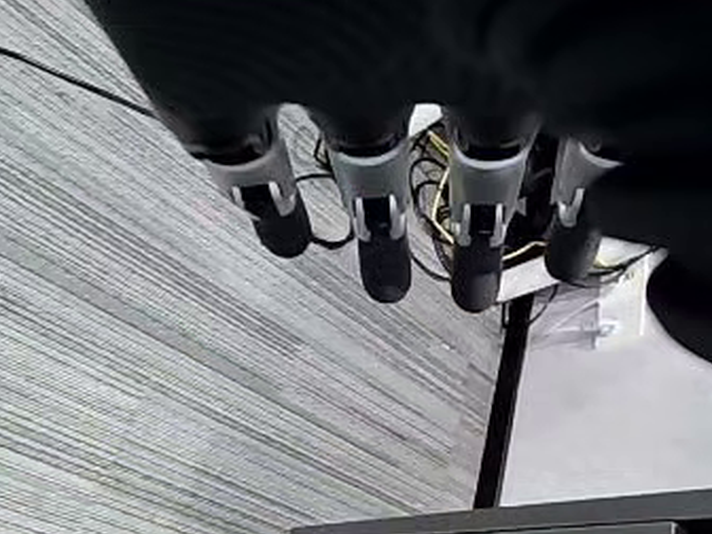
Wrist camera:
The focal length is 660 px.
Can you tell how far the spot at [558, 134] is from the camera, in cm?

6.5 cm.

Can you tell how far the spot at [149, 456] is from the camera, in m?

0.740 m.

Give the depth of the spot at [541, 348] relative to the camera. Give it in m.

1.057 m.

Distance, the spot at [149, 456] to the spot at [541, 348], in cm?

61.8 cm.

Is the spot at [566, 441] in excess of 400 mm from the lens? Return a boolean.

True

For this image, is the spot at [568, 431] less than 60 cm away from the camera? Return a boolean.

False

